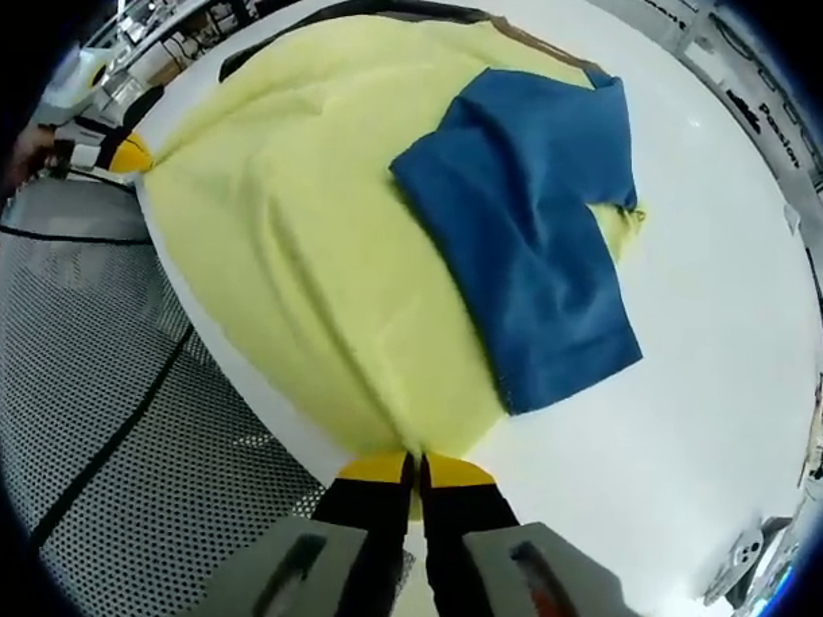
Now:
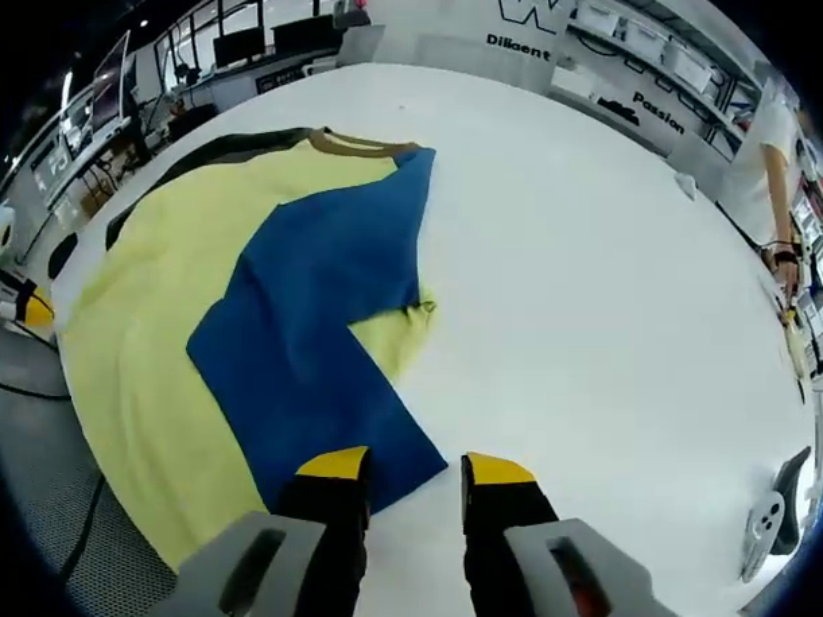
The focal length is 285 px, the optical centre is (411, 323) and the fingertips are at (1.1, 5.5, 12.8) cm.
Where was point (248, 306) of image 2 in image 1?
[476, 146]
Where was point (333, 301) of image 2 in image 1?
[569, 174]
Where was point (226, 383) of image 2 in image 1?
[451, 215]
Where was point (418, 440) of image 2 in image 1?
[626, 328]
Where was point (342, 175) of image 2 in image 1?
[542, 66]
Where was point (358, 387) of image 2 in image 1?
[591, 261]
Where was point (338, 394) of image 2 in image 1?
[575, 261]
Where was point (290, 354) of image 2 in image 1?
[533, 206]
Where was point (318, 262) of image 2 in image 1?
[552, 133]
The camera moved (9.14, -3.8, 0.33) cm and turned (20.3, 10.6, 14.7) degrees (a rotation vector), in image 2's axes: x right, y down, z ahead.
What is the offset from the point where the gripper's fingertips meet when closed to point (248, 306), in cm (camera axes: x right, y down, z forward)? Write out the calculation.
Match in image 1: (476, 146)
Lens distortion: too large to triangulate
Depth ≈ 15.7 cm
Right of the camera ≈ -10.2 cm
Down from the camera ≈ -1.1 cm
Offset = (right, down, depth) − fingertips = (-10.2, -1.1, 15.7) − (1.1, 5.5, 12.8) = (-11.3, -6.6, 2.9) cm
If I closed now, would that point be between the fingertips? no
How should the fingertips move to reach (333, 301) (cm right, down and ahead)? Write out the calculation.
Match in image 1: (569, 174)
Lens distortion: too large to triangulate
Depth ≈ 16.5 cm
Right of the camera = (x − centre x) × depth / focal length = (333 − 411) × 16.5 / 285 = -4.5 cm
Down from the camera = (y − centre y) × depth / focal length = (301 − 323) × 16.5 / 285 = -1.3 cm
Offset = (right, down, depth) − fingertips = (-4.5, -1.3, 16.5) − (1.1, 5.5, 12.8) = (-5.6, -6.8, 3.7) cm
If I closed now, would that point be between the fingertips? no
